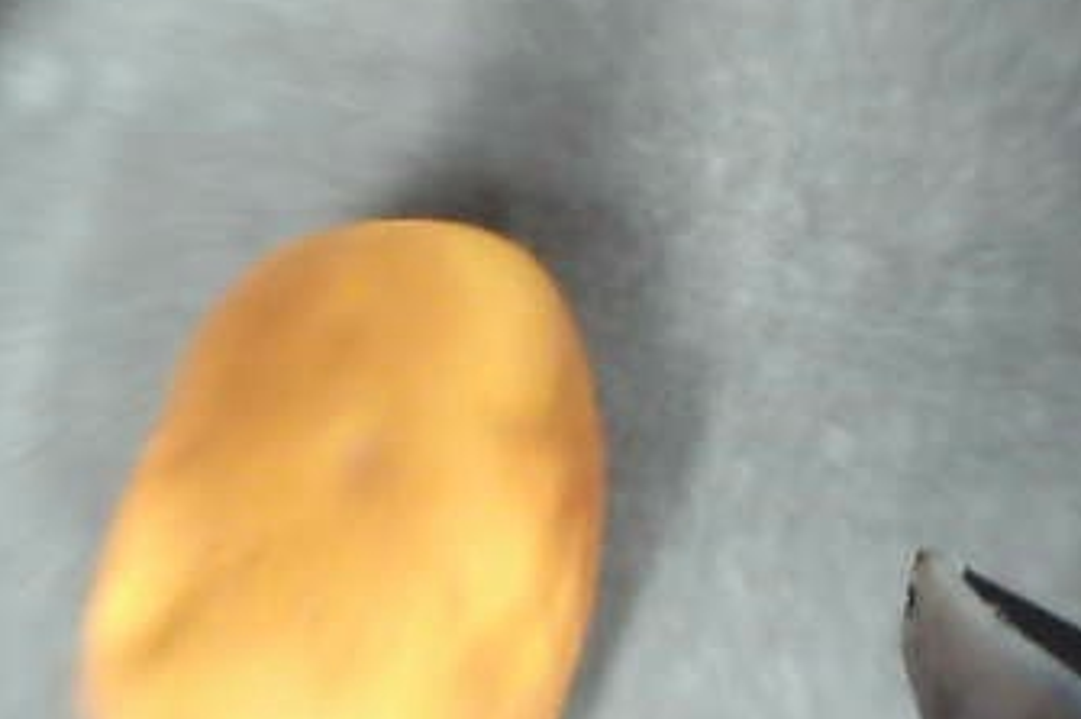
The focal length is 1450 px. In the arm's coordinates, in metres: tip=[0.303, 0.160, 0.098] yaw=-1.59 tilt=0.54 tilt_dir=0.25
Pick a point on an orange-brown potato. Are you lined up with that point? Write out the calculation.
Orange-brown potato: pixel (340, 601)
Where the gripper would land: (438, 580)
Gap right in the image ≈ -0.011 m
Gap up in the image ≈ -0.002 m
Image right, in the arm's axes = (cos(yaw), sin(yaw)) = (cos(-1.59), sin(-1.59)) = (-0.019, -1.000)
Image up, in the arm's axes = (-sin(yaw), cos(yaw)) = (1.000, -0.019)
Move = gap right × image right + gap up × image up = -0.011 × (-0.019, -1.000) + (-0.002) × (1.000, -0.019) = (-0.002, 0.011) m
Target = tip + move = (0.303, 0.160) + (-0.002, 0.011) = (0.301, 0.171) m
Distance to move = √((-0.002)² + 0.011²) = 0.011 m
Lined up (within 0.02 m)? 0.011 < 0.02, so yes
